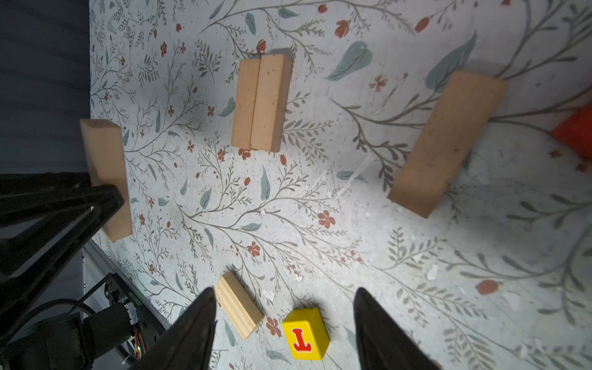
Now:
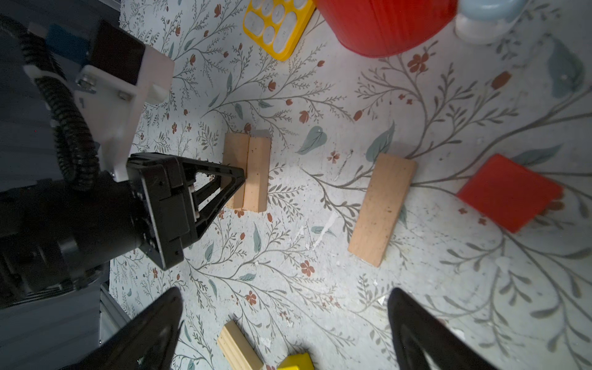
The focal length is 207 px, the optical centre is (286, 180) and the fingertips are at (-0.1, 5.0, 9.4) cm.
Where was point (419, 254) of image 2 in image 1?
[479, 206]
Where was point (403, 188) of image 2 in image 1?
[481, 120]
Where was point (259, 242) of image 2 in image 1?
[267, 189]
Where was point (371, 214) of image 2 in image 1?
[428, 153]
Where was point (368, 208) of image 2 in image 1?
[425, 146]
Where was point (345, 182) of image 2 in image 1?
[390, 117]
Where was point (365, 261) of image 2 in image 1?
[408, 211]
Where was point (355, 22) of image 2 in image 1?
out of view
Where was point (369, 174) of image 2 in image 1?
[427, 105]
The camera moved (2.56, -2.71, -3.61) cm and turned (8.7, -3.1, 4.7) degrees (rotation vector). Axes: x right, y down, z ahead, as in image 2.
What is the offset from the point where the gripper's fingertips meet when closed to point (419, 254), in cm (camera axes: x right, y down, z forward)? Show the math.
Match in image 1: (479, 206)
Lens distortion: small
Without the rotation = (479, 206) rotated by (-8.7, 3.1, -4.7) degrees = (510, 223)
Parallax in x = 510 − 419 = 91 px
Pixels from centre = 510 − 286 = 224 px
Depth = (focal length × move right − pixels from centre × move ahead) ÷ parallax = (207 × 2.56 − 224 × (-3.61)) ÷ 91 = (529.92 − (-808.64)) ÷ 91 = 1338.56 ÷ 91 = 14.7 cm
Right of the camera ≈ 9.5 cm
Down from the camera ≈ 4.9 cm
Offset = (right, down, depth) − fingertips = (9.5, 4.9, 14.7) − (-0.1, 5.0, 9.4) = (9.6, -0.1, 5.3) cm
Between the fingers? no
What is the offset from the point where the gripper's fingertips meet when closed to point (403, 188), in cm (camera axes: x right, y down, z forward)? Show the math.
Match in image 1: (481, 120)
Lens distortion: small
Without the rotation = (481, 120) rotated by (-8.7, 3.1, -4.7) degrees = (491, 134)
Parallax in x = 491 − 403 = 88 px
Pixels from centre = 491 − 286 = 205 px
Depth = (focal length × move right − pixels from centre × move ahead) ÷ parallax = (207 × 2.56 − 205 × (-3.61)) ÷ 88 = (529.92 − (-740.05)) ÷ 88 = 1269.97 ÷ 88 = 14.4 cm
Right of the camera = (x − centre x) × depth ÷ focal length = (403 − 286) × 14.4 ÷ 207 = 8.1 cm
Down from the camera = (y − centre y) × depth ÷ focal length = (188 − 180) × 14.4 ÷ 207 = 0.6 cm
Offset = (right, down, depth) − fingertips = (8.1, 0.6, 14.4) − (-0.1, 5.0, 9.4) = (8.2, -4.4, 5.0) cm
Between the fingers? no
